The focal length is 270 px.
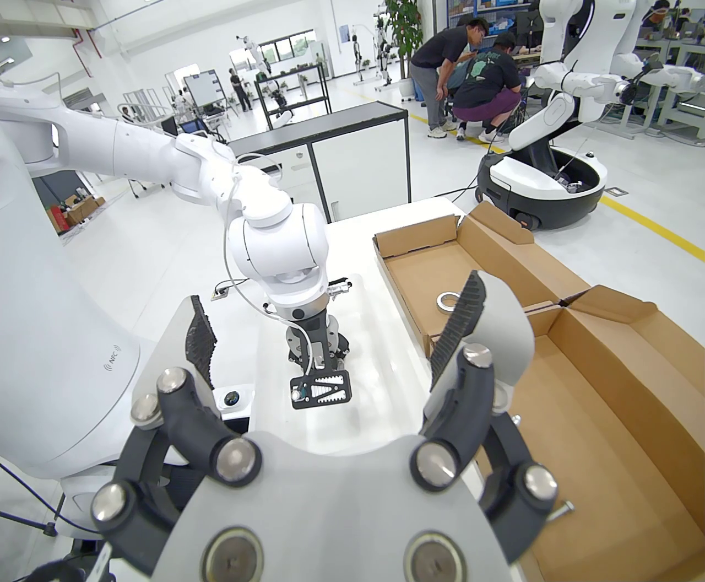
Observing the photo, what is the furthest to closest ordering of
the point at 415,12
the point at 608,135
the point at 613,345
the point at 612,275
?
the point at 415,12 > the point at 608,135 > the point at 612,275 > the point at 613,345

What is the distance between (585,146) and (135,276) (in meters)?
4.356

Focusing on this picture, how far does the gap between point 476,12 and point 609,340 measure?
5.394 metres

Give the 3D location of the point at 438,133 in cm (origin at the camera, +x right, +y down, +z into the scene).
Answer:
(130.8, -193.2, 342.6)

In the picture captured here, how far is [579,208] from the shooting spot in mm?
1486

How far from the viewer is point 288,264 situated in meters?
0.293

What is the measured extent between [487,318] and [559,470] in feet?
1.235

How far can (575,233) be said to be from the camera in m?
1.565

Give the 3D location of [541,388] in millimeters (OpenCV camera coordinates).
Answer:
(297, 160, 369)

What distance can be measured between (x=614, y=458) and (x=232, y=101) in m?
6.771

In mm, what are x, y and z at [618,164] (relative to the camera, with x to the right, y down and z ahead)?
(2383, -974, 2037)

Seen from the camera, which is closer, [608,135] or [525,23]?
[608,135]

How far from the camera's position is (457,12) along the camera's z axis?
12.217ft

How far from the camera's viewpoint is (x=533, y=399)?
35.9 cm

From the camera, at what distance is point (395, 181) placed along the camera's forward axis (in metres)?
1.083

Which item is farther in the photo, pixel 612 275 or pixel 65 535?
pixel 612 275

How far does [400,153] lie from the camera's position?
39.97 inches

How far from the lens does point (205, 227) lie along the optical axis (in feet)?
8.752

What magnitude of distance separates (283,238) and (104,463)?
394mm

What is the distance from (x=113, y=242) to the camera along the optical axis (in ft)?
9.523

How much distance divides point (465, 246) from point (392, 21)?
5.569 m

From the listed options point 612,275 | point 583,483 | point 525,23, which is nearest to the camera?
point 583,483

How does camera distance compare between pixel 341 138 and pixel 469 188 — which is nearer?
pixel 341 138
